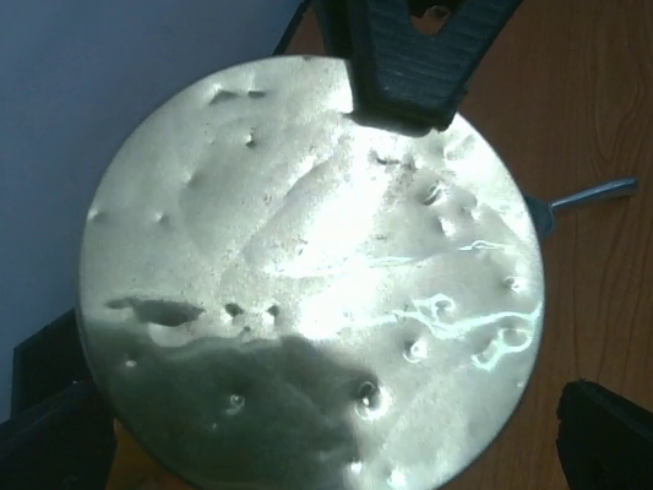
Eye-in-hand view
Do you think the spot at 9,142 or the spot at 635,463 is closer to the camera? Reply in plain English.
Out of the spot at 9,142 and the spot at 635,463, closest to the camera is the spot at 635,463.

In this picture, how far from the camera is the spot at 605,115 in metres? Reply in plain English.
From the look of it, the spot at 605,115 is 0.379 meters from the camera.

Not the pixel distance, the real one: how far is the spot at 129,330 from the spot at 635,463 in metres? Reply in plain English.
The estimated distance from the spot at 635,463 to the spot at 129,330 is 0.079 meters.

What is the depth value of the spot at 129,330 in metres? Reply in plain English.
The spot at 129,330 has a depth from the camera of 0.074 meters.

Find the distance between the spot at 259,360 and the camera. (in metres) Reply in plain English.
The camera's distance to the spot at 259,360 comes out to 0.074 meters.

Let me know the depth of the spot at 37,248. (in metres) Reply in plain English.
The camera's distance to the spot at 37,248 comes out to 0.415 meters.

How far into the scene is the spot at 85,25, counting from the camera in metres? Reply in plain English.
Relative to the camera, the spot at 85,25 sits at a depth of 0.433 meters.

